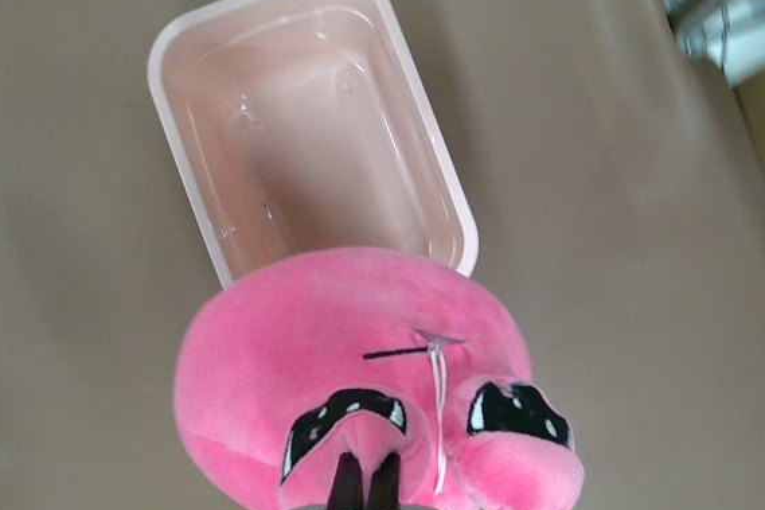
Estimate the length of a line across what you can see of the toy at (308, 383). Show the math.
Actual size ≈ 15.0 cm
Opposite edges: (176, 376), (543, 398)
Size in pixels = √((543 − 176)² + (398 − 376)²) = 368 px
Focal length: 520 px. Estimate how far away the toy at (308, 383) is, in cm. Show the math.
Distance from the camera = focal length × actual size / size in pixels = 520 × 15.0 / 368 = 21.2 cm
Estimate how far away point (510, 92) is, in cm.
60.9
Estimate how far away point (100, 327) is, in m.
0.612
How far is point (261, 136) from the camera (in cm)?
60.2
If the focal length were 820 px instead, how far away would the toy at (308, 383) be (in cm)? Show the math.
Distance from the camera = focal length × actual size / size in pixels = 820 × 15.0 / 368 = 33.4 cm
